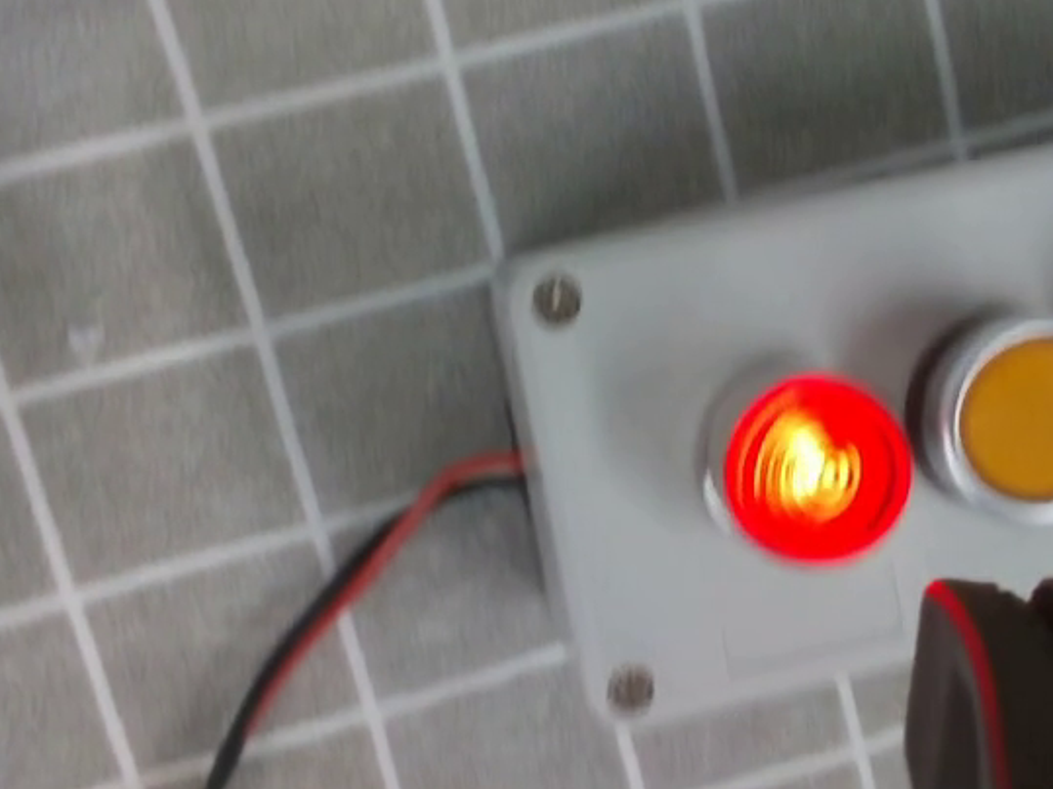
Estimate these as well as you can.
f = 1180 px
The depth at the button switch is 15.7 centimetres.
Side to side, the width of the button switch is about 2.5 centimetres.
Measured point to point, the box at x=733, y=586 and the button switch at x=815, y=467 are 2.7 centimetres apart.
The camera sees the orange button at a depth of 16.5 centimetres.
